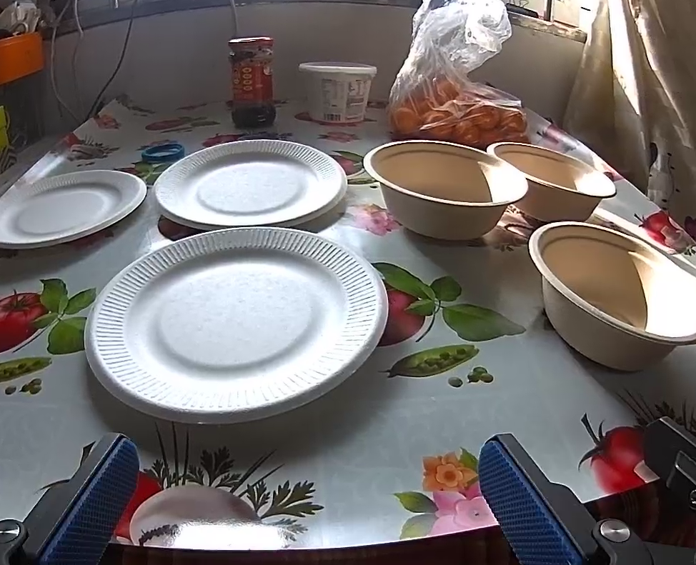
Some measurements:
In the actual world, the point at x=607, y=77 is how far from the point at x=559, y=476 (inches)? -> ~32.8 inches
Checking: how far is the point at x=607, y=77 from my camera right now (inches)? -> Around 27.2 inches.
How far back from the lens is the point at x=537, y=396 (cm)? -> It's about 21.1 centimetres away.
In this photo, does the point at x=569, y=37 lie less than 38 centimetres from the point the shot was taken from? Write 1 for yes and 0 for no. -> 0
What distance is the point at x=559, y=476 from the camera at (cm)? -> Its depth is about 16.9 centimetres.
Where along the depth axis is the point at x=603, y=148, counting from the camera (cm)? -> 78.1 centimetres, roughly.
